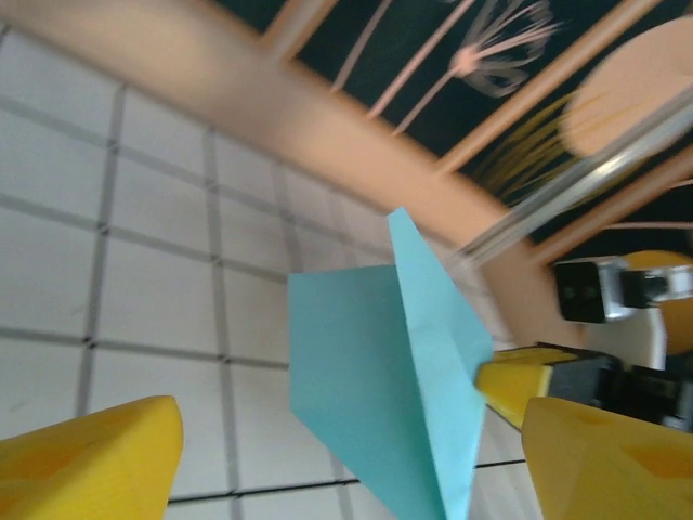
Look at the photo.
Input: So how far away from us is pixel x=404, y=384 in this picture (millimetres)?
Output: Approx. 261 millimeters.
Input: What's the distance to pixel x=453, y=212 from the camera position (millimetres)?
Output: Approx. 826 millimeters.
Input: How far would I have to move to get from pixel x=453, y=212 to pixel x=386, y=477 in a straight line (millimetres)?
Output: Approx. 641 millimeters.
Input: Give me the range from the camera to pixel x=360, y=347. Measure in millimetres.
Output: Approx. 277 millimeters.
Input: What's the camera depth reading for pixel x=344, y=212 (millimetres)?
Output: Approx. 631 millimeters.
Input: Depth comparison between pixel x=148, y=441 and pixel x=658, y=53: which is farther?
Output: Pixel x=658, y=53.
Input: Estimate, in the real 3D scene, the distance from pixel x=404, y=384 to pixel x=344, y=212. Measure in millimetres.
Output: Approx. 399 millimeters.
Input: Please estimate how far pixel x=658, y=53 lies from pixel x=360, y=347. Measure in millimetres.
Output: Approx. 702 millimeters.
